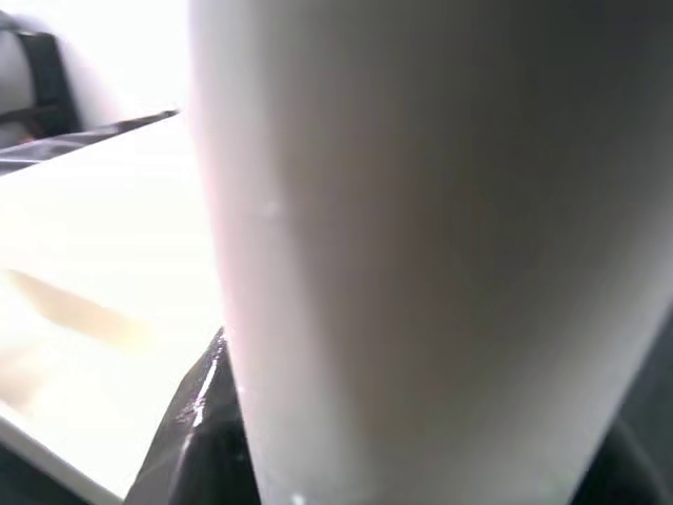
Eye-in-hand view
Do you think the spot at (218,51) or the spot at (310,426) is closer to the camera? Answer: spot at (218,51)
Depth of the spot at (238,218) from the viewer in millimeters? Just the number. Answer: 46
distance from camera to the spot at (218,382) in millimeters? Just the number. Answer: 67
depth from camera for the spot at (392,340)
Use millimeters. Just the number. Answer: 56
Camera distance of the spot at (549,408) in millimeters? Just the number. Answer: 60
Next, the distance between the spot at (218,51) and the spot at (218,382). Use millimeters. Just the number. Answer: 49
I'd like the distance from the camera to the spot at (326,389). Use millimeters. Just the number. Answer: 61
